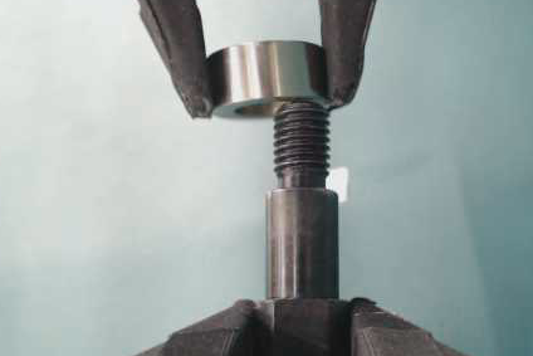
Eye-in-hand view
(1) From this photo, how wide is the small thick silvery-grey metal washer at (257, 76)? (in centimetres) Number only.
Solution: 1.5
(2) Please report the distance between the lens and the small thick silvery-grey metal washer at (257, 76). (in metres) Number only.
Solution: 0.156
